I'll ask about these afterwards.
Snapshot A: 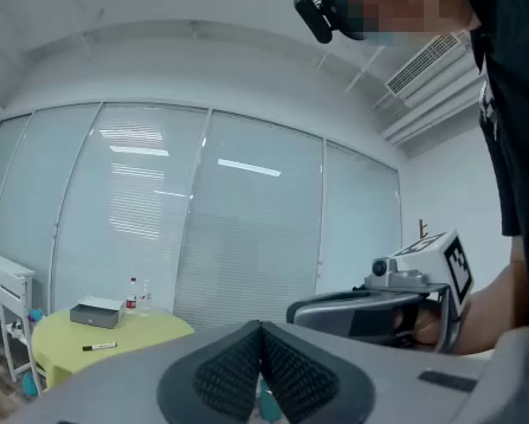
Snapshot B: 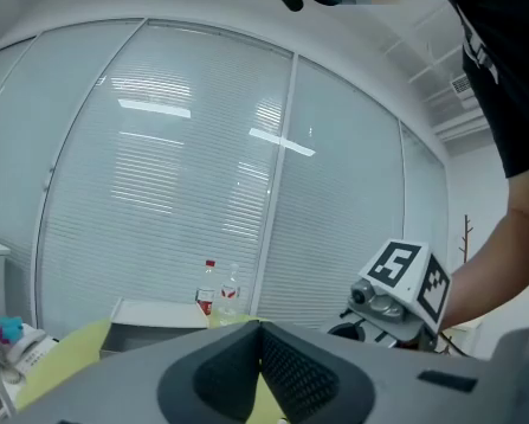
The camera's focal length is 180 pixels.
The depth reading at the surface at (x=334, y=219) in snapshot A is one hundred sixty-five centimetres.
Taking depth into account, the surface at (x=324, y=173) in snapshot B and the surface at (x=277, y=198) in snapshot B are thirty-seven centimetres apart.
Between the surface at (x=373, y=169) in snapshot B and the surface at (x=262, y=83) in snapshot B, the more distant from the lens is the surface at (x=373, y=169) in snapshot B.
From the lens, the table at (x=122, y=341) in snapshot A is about fifty-four centimetres away.
